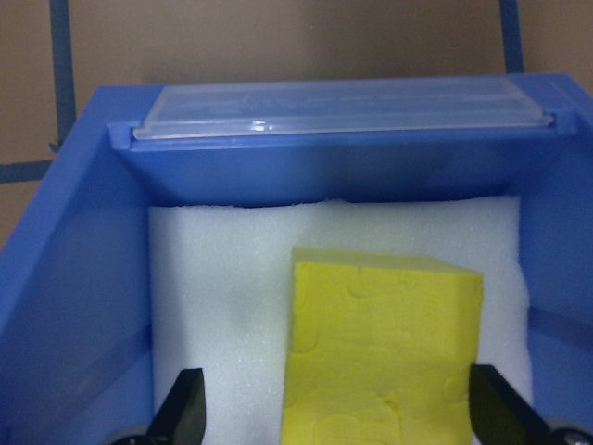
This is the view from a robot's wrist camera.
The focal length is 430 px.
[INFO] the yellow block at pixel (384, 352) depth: 0.14 m
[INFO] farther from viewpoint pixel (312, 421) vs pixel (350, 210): pixel (350, 210)
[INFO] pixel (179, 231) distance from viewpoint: 0.20 m
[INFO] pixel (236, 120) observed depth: 0.16 m
